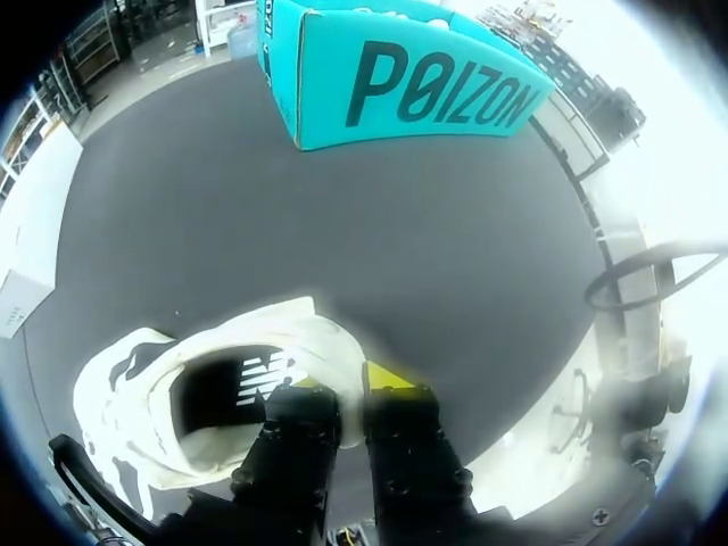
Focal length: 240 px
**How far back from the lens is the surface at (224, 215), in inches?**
7.8 in

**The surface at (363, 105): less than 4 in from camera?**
No

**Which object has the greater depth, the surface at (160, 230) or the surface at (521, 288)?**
The surface at (521, 288)

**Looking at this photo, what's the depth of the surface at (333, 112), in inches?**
7.5 in

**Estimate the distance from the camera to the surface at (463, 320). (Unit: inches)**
8.6 in

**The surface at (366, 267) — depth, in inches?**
8.4 in

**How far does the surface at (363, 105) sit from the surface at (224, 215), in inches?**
6.8 in

